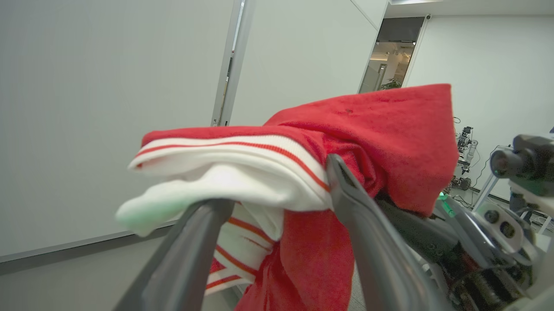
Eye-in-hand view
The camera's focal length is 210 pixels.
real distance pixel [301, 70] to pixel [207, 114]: 52.4 centimeters
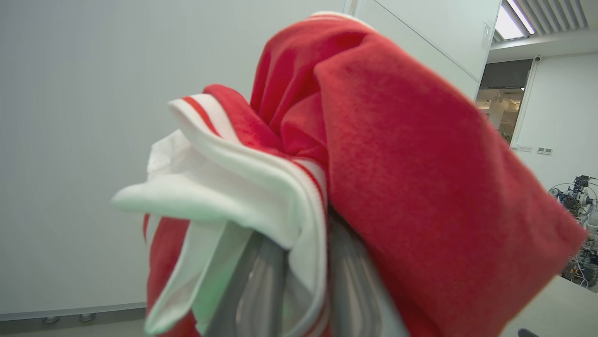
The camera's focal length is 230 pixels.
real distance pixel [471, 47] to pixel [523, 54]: 310.5 centimeters
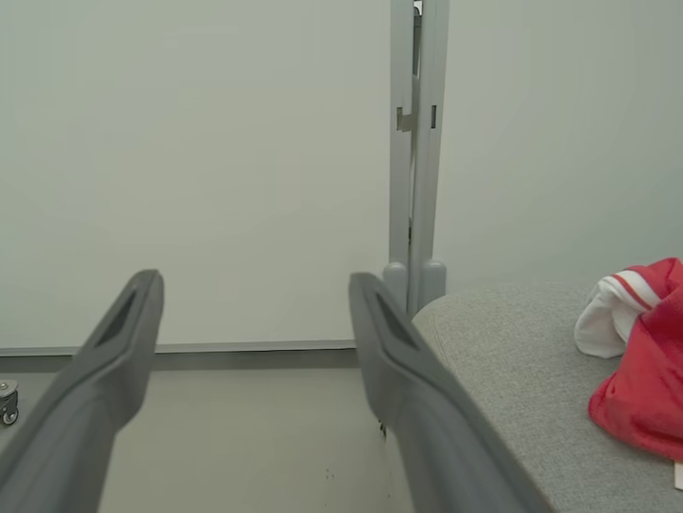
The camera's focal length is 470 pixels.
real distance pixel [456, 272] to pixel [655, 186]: 32.3 centimeters
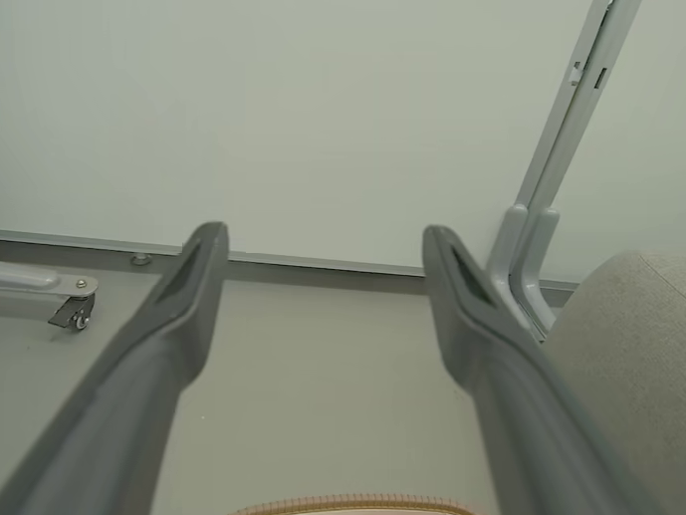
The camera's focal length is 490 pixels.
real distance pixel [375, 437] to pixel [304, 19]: 60.9 centimeters
